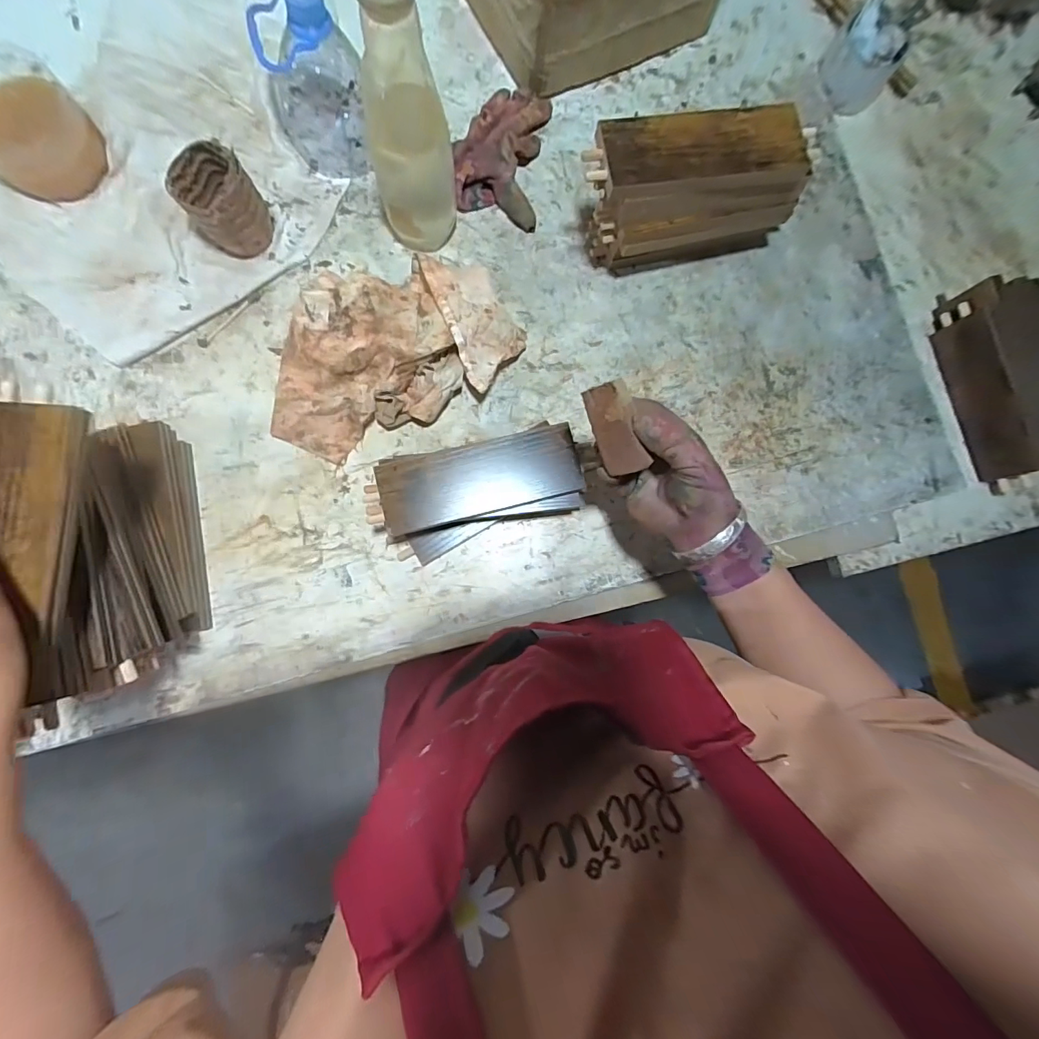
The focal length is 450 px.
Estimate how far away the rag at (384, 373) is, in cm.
45.0
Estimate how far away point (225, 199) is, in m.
0.416
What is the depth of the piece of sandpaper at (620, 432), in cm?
34.0
